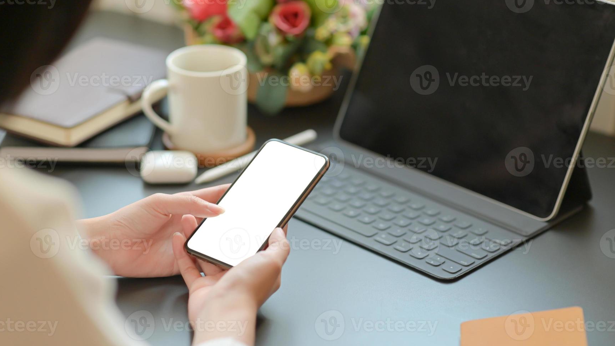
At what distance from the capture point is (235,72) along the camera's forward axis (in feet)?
2.73

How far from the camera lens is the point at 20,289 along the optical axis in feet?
0.90

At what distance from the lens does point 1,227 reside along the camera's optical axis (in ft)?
0.86

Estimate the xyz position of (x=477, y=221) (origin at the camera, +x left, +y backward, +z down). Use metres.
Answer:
(-0.22, -0.72, 0.06)

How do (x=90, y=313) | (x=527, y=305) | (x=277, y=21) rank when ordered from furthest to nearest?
1. (x=277, y=21)
2. (x=527, y=305)
3. (x=90, y=313)

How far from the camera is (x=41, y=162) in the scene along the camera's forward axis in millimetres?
853

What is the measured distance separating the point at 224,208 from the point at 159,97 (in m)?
0.36

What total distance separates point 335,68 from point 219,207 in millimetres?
467

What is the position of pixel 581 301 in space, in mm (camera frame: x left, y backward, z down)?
(-288, -594, 135)

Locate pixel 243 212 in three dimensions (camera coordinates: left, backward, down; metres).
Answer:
(0.07, -0.63, 0.04)

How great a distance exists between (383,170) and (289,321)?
34 centimetres

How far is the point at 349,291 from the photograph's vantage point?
0.61m

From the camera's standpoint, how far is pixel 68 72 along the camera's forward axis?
0.97 metres

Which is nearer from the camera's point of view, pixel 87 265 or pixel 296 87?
pixel 87 265

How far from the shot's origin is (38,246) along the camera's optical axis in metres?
0.28

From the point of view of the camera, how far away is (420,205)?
0.75 metres

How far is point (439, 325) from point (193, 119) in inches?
18.8

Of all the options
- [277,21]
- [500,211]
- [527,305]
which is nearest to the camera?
[527,305]

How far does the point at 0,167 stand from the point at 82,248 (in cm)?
31

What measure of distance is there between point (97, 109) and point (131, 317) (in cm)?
41

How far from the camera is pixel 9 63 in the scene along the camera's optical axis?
742 millimetres

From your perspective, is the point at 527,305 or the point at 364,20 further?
the point at 364,20

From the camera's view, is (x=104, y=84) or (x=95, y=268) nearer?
(x=95, y=268)
